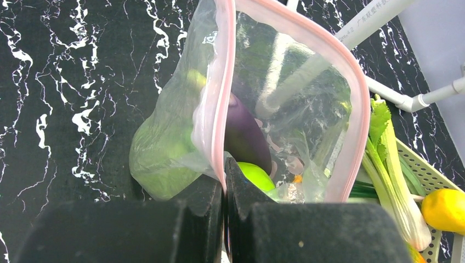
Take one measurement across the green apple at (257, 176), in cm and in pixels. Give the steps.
Actual span ≈ 3.6 cm
Edges: (243, 162), (271, 190)
Apparent span = √((271 - 243)² + (190 - 162)²) = 40 px
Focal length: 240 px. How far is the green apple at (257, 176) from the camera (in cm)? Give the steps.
Depth = focal length × actual span / apparent span = 240 × 3.6 / 40 = 21.6 cm
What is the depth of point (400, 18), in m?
0.71
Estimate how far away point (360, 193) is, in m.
0.46
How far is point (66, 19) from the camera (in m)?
0.40
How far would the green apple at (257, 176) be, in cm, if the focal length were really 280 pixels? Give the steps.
Depth = focal length × actual span / apparent span = 280 × 3.6 / 40 = 25.2 cm
